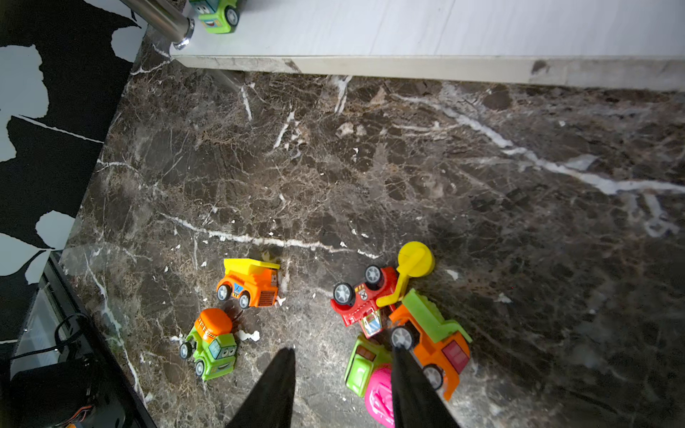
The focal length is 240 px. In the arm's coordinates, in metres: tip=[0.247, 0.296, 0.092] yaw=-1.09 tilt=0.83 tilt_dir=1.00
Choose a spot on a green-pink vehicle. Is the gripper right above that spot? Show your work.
Green-pink vehicle: at (365, 370)
Spot straight below the gripper: (387, 329)
Gap right in the image ≈ -0.011 m
Gap up in the image ≈ -0.020 m
Image right, in the arm's axes = (cos(yaw), sin(yaw)) = (cos(-1.09), sin(-1.09)) = (0.462, -0.887)
Image up, in the arm's axes = (-sin(yaw), cos(yaw)) = (0.887, 0.462)
Move = gap right · image right + gap up · image up = -0.011 · (0.462, -0.887) + (-0.020) · (0.887, 0.462) = (-0.023, 0.001) m
New position = tip + move = (0.247, 0.296) + (-0.023, 0.001) = (0.224, 0.297) m
Distance to move = √((-0.023)² + 0.001²) = 0.023 m
Lined up (within 0.02 m)? 0.023 ≥ 0.02, so no
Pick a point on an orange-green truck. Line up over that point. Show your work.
Orange-green truck: at (434, 334)
Spot straight below the gripper: (387, 329)
Gap right in the image ≈ 0.028 m
Gap up in the image ≈ 0.001 m
Image right, in the arm's axes = (cos(yaw), sin(yaw)) = (cos(-1.09), sin(-1.09)) = (0.462, -0.887)
Image up, in the arm's axes = (-sin(yaw), cos(yaw)) = (0.887, 0.462)
Move = gap right · image right + gap up · image up = 0.028 · (0.462, -0.887) + 0.001 · (0.887, 0.462) = (0.014, -0.024) m
New position = tip + move = (0.247, 0.296) + (0.014, -0.024) = (0.261, 0.272) m
Distance to move = √(0.014² + (-0.024)²) = 0.028 m
Lined up before moving (within 0.02 m)? 0.028 ≥ 0.02, so no
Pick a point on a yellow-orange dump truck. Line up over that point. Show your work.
Yellow-orange dump truck: at (250, 284)
Spot straight below the gripper: (387, 329)
Gap right in the image ≈ -0.110 m
Gap up in the image ≈ 0.023 m
Image right, in the arm's axes = (cos(yaw), sin(yaw)) = (cos(-1.09), sin(-1.09)) = (0.462, -0.887)
Image up, in the arm's axes = (-sin(yaw), cos(yaw)) = (0.887, 0.462)
Move = gap right · image right + gap up · image up = -0.110 · (0.462, -0.887) + 0.023 · (0.887, 0.462) = (-0.030, 0.108) m
New position = tip + move = (0.247, 0.296) + (-0.030, 0.108) = (0.217, 0.404) m
Distance to move = √((-0.030)² + 0.108²) = 0.112 m
Lined up before moving (within 0.02 m)? 0.112 ≥ 0.02, so no
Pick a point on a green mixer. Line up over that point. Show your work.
Green mixer: at (213, 346)
Spot straight below the gripper: (387, 329)
Gap right in the image ≈ -0.150 m
Gap up in the image ≈ -0.026 m
Image right, in the arm's axes = (cos(yaw), sin(yaw)) = (cos(-1.09), sin(-1.09)) = (0.462, -0.887)
Image up, in the arm's axes = (-sin(yaw), cos(yaw)) = (0.887, 0.462)
Move = gap right · image right + gap up · image up = -0.150 · (0.462, -0.887) + (-0.026) · (0.887, 0.462) = (-0.092, 0.121) m
New position = tip + move = (0.247, 0.296) + (-0.092, 0.121) = (0.155, 0.417) m
Distance to move = √((-0.092)² + 0.121²) = 0.152 m
Lined up before moving (within 0.02 m)? 0.152 ≥ 0.02, so no
